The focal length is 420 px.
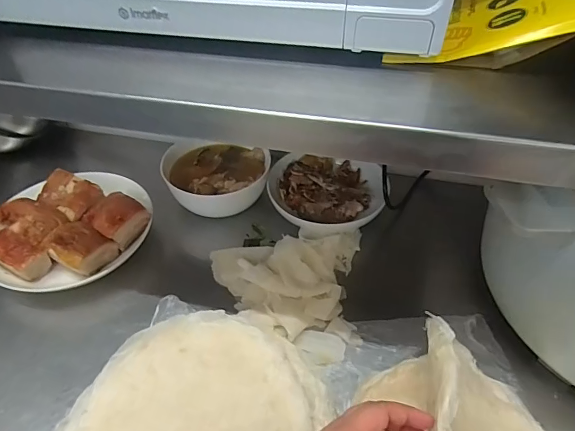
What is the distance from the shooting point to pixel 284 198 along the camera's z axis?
2.342 ft

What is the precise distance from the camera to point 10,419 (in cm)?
48.4

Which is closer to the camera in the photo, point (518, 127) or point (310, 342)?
point (518, 127)

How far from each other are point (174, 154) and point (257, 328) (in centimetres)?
37.8

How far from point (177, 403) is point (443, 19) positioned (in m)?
0.460

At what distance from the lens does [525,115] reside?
0.357m

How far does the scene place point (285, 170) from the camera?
2.472 feet

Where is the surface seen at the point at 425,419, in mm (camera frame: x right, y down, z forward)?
(113, 168, 345)

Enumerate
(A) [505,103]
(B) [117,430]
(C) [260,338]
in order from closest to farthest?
(A) [505,103]
(B) [117,430]
(C) [260,338]

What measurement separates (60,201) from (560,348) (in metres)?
0.722

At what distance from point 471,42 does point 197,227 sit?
53.7 cm

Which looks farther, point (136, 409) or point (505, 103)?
point (136, 409)

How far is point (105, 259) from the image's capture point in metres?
0.610

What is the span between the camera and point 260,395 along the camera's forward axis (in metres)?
0.475

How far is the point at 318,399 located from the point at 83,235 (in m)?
0.399

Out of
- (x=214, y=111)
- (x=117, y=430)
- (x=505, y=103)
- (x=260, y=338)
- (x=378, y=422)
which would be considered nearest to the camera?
(x=378, y=422)

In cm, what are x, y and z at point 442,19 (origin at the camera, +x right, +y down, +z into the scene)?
(11.6, -14.8, 31.6)

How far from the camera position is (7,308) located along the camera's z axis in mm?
590

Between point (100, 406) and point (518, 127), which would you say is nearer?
point (518, 127)

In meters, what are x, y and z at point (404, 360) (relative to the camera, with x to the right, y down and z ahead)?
(0.144, 0.179, 0.515)

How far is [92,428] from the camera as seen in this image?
44.7 centimetres

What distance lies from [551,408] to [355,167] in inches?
17.77

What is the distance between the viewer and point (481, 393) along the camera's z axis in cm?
47.7
